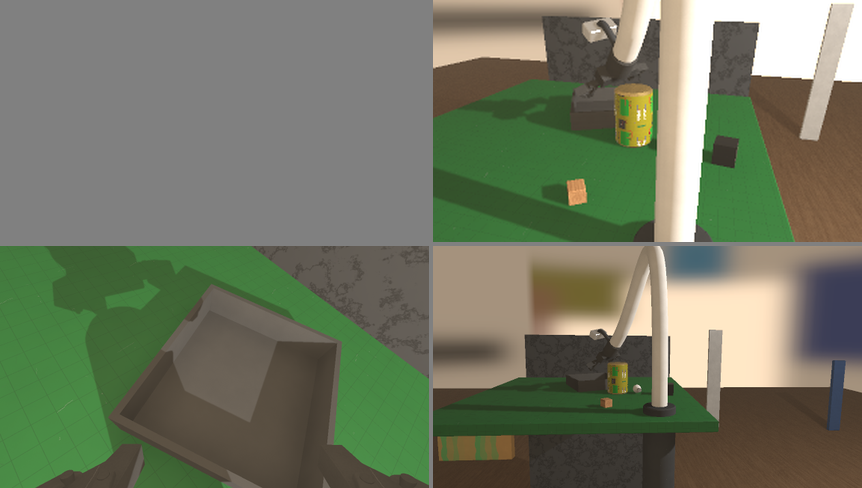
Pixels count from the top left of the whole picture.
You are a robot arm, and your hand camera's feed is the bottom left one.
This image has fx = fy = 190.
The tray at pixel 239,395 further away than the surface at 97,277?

nope

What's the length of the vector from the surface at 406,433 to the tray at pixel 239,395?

That's roughly 0.210 m.

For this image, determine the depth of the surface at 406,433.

That's 0.233 m.

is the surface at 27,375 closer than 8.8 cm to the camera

nope

